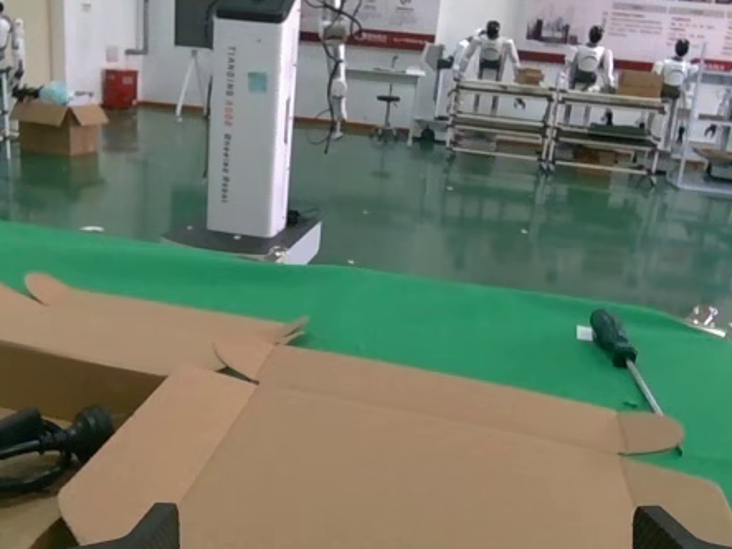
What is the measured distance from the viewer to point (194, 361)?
0.476 m

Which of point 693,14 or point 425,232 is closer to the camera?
point 425,232

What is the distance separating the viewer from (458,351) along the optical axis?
2.099 feet

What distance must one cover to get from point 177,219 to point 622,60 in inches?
183.77

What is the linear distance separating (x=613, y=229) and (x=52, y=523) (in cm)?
442.7

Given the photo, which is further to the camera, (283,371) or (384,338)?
(384,338)

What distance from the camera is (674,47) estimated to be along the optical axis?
609.5 cm

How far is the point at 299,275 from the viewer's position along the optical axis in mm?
789

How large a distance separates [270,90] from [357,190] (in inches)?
87.27

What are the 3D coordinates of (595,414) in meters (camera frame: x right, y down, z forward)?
(0.151, 0.092, 0.431)

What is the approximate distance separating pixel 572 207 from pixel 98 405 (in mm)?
4732

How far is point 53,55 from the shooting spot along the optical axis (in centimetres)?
595.0

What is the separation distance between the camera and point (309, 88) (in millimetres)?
5888

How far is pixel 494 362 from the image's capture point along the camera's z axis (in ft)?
2.047

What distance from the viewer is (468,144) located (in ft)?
20.973

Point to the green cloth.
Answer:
[486, 323]

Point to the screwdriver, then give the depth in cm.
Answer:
(628, 354), 63.6 cm

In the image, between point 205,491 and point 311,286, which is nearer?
point 205,491

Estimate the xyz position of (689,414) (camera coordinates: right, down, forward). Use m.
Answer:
(0.279, 0.120, 0.562)
